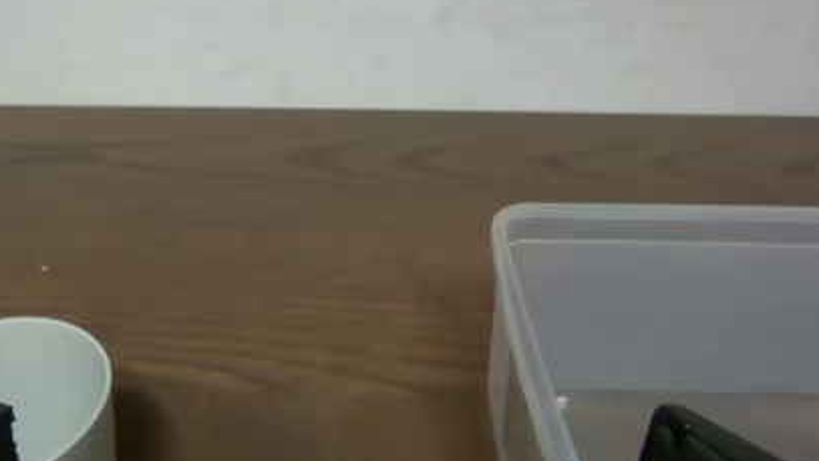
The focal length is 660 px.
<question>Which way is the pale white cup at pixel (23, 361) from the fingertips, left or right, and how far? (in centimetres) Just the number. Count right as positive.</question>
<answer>-11.3</answer>
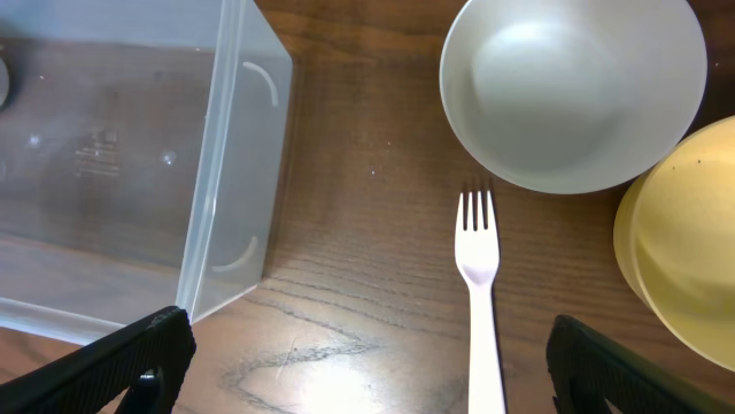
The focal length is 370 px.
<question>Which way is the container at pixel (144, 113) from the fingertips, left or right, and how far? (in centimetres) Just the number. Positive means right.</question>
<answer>-16.2</answer>
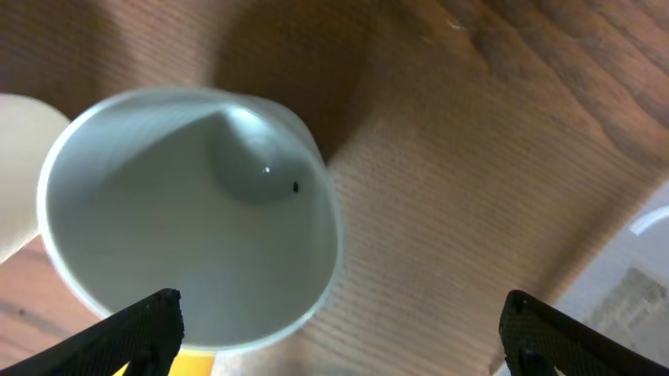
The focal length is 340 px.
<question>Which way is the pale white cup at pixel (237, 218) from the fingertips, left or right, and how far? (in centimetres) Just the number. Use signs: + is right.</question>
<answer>-4.4</answer>
